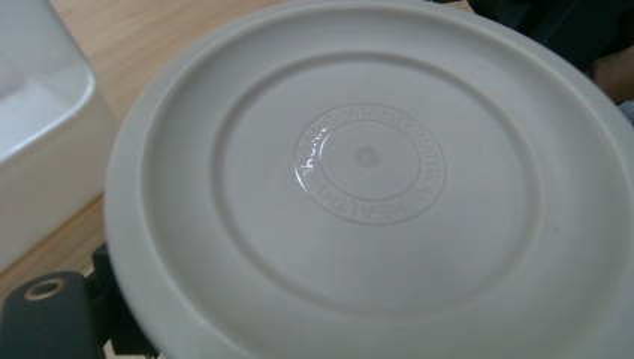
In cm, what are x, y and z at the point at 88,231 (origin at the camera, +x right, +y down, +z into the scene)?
(-10.8, 2.4, 15.3)

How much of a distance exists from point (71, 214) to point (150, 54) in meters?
0.134

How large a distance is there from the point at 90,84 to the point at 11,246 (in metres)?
0.074

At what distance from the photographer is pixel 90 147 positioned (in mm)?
137

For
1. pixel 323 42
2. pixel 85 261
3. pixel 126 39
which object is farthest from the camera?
pixel 126 39

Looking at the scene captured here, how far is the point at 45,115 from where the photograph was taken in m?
0.193

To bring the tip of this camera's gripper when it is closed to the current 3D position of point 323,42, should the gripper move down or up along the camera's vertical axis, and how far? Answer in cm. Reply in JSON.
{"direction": "up", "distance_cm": 5.3}

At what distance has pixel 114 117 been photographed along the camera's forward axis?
5.74 inches

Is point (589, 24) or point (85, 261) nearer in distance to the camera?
point (589, 24)

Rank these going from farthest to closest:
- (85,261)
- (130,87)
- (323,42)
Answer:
(130,87), (85,261), (323,42)

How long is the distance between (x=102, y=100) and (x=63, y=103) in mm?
88

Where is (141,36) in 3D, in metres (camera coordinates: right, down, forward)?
(-0.133, -0.108, 0.243)

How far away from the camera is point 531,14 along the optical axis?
127mm

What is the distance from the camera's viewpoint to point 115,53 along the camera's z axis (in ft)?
0.762

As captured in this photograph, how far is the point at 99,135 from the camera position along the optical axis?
0.454ft

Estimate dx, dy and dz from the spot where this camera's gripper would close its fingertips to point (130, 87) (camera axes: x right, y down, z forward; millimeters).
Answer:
(-131, -68, 97)

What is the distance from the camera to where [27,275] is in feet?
0.462

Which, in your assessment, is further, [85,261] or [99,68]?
[99,68]

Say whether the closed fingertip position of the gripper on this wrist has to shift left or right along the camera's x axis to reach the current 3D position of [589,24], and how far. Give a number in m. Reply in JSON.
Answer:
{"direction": "right", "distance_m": 0.093}

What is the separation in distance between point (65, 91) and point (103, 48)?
0.069m

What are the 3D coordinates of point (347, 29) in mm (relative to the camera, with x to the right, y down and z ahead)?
(10, -51, 109)

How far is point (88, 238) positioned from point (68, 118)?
0.195 ft

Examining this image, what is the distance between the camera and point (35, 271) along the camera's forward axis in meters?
0.142

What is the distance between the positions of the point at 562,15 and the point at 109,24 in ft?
0.962

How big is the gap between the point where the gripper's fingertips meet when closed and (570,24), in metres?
0.108

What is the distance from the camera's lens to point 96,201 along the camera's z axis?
6.35 inches

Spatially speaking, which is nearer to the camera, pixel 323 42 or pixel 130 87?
pixel 323 42
